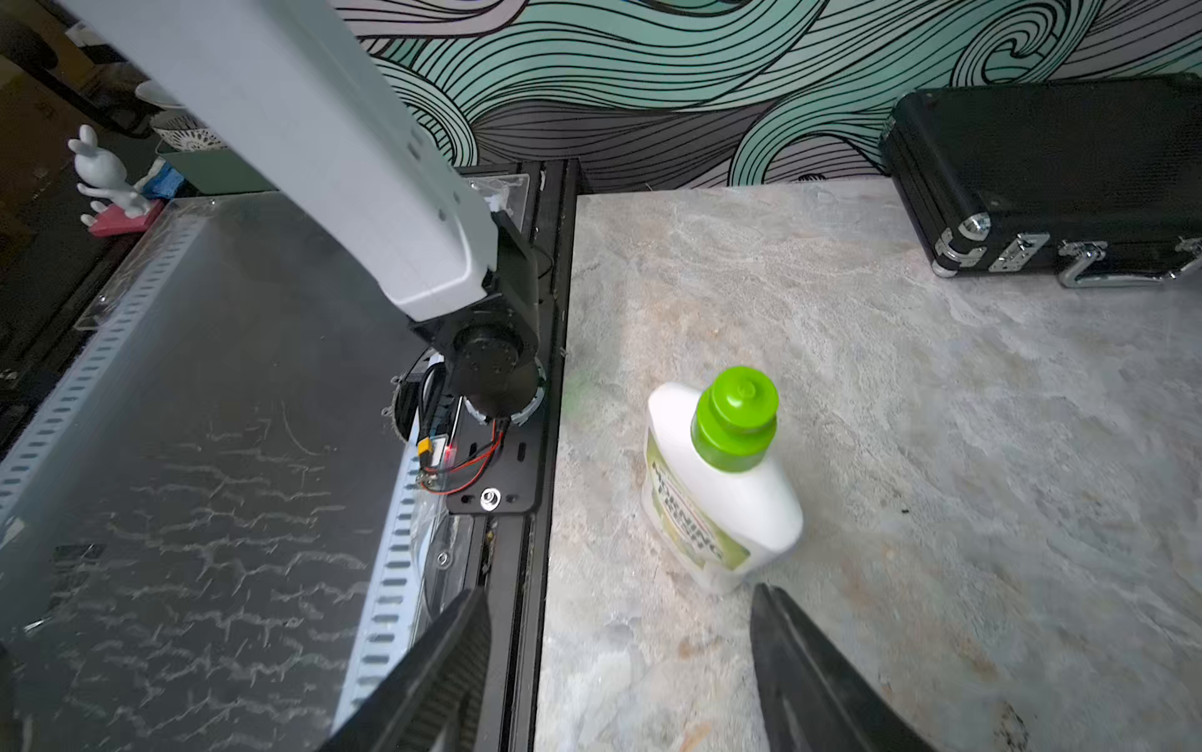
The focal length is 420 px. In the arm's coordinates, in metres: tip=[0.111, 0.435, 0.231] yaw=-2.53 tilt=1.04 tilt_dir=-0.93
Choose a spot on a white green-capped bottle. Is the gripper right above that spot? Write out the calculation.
White green-capped bottle: at (721, 480)
Spot straight below the gripper: (628, 648)
Offset right in the image ≈ 0.039 m
Offset up in the image ≈ 0.048 m
Image right, in the arm's axes = (cos(yaw), sin(yaw)) = (cos(-2.53), sin(-2.53)) = (-0.819, -0.574)
Image up, in the arm's axes = (-sin(yaw), cos(yaw)) = (0.574, -0.819)
Move = offset right · image right + offset up · image up = 0.039 · (-0.819, -0.574) + 0.048 · (0.574, -0.819) = (-0.004, -0.062) m
Target = tip + move = (0.111, 0.435) + (-0.004, -0.062) = (0.107, 0.373) m
Length of the move = √((-0.004)² + (-0.062)²) = 0.062 m
Lined up (within 0.02 m)? 0.062 ≥ 0.02, so no
